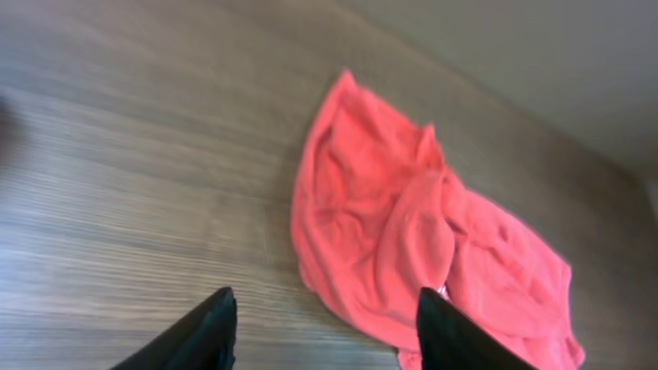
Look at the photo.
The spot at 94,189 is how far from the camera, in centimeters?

22.1 centimeters.

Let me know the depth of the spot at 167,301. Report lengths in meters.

0.222 meters.

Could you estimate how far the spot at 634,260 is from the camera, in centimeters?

61.6 centimeters.

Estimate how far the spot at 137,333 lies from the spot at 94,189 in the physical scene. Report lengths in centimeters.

9.9 centimeters.

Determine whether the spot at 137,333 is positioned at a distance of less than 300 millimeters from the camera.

Yes.

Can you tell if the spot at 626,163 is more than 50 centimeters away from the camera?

Yes.

